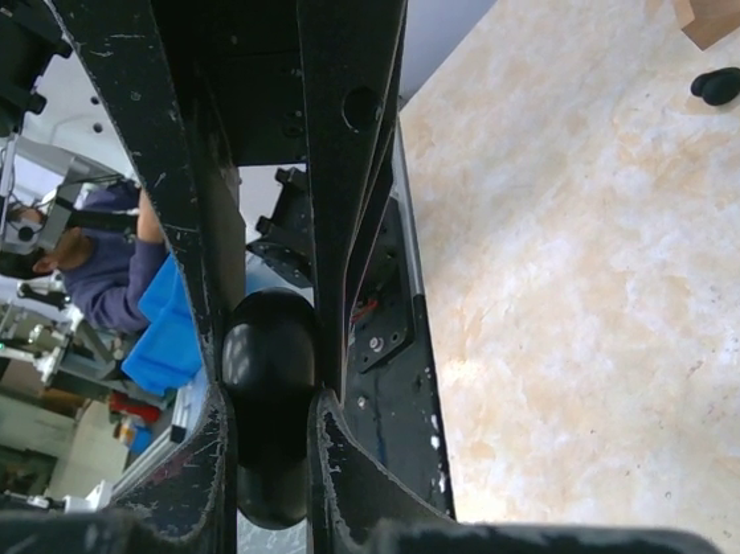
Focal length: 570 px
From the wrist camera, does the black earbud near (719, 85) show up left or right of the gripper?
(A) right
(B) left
A
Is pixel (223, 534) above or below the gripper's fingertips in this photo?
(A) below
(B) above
A
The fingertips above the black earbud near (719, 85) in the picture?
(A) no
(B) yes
A
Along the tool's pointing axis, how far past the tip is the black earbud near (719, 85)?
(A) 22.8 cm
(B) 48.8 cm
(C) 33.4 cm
A
